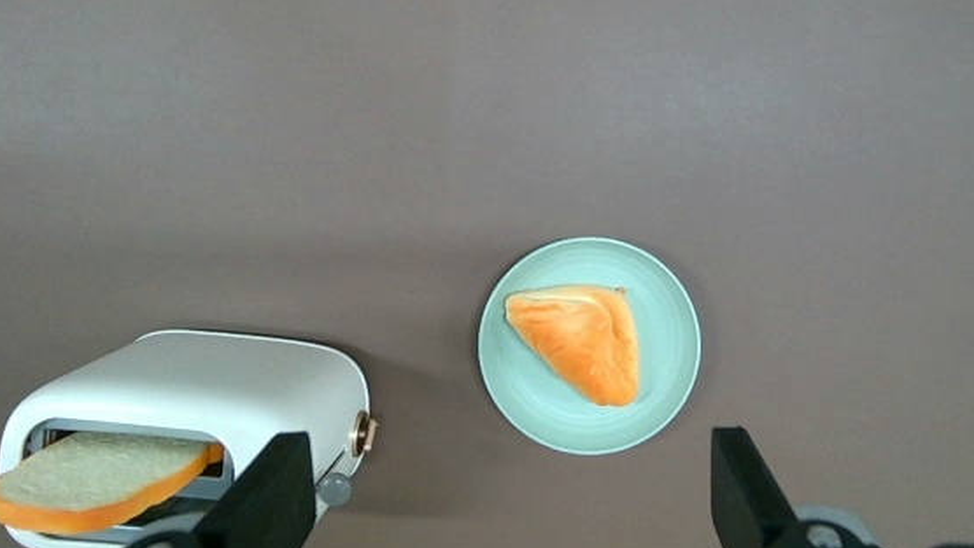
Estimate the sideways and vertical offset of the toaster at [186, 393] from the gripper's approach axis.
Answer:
26.6 cm to the left, then 13.5 cm down
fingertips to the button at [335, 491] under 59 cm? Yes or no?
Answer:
Yes
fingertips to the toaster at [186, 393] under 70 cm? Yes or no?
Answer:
Yes
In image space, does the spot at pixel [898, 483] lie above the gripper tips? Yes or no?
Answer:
No
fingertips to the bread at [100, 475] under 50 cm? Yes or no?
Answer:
Yes
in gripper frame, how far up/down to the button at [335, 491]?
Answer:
20.7 cm down
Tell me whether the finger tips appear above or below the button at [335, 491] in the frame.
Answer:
Above
